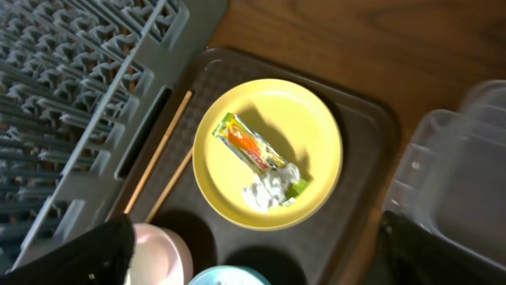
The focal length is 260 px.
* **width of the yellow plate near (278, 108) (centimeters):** 18.6
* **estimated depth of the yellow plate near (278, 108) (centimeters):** 33.3
